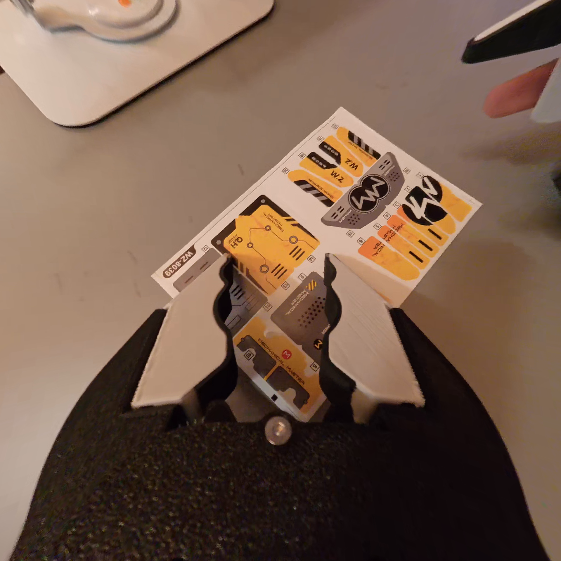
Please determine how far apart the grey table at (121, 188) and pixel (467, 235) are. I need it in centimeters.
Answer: 24.4
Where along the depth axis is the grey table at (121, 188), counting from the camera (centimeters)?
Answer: 16.8
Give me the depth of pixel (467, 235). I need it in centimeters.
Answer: 16.2
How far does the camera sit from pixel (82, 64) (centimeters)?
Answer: 19.3
